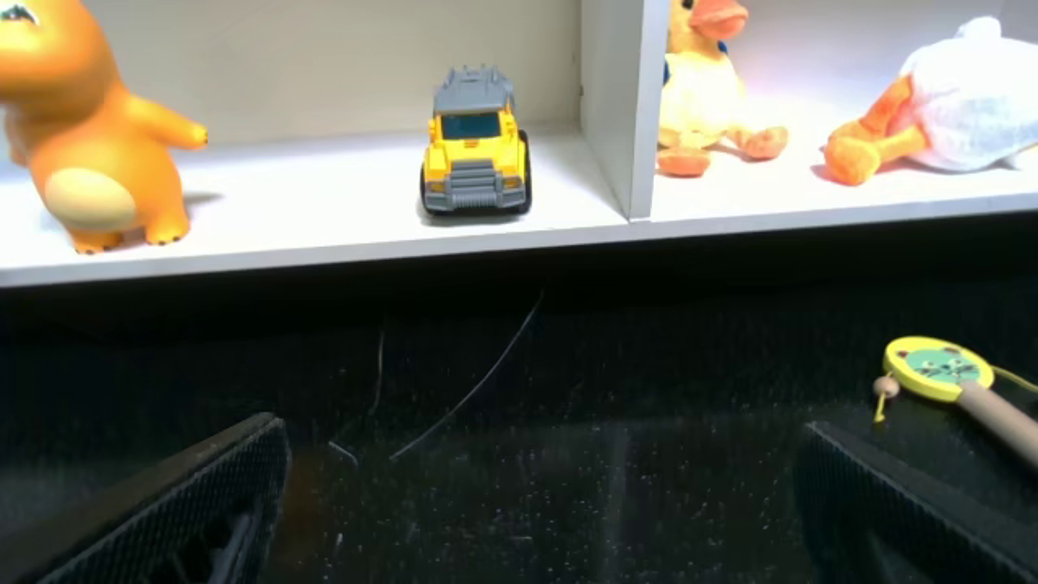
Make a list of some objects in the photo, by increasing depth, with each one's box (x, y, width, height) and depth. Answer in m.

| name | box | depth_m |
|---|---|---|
| orange dinosaur toy | [0, 0, 208, 253] | 0.274 |
| yellow toy truck | [420, 67, 112, 149] | 0.282 |
| white plush toy | [826, 16, 212, 169] | 0.291 |
| white shelf | [650, 105, 388, 132] | 0.316 |
| yellow plush duck | [657, 0, 131, 177] | 0.339 |
| white shelf | [0, 128, 629, 159] | 0.345 |

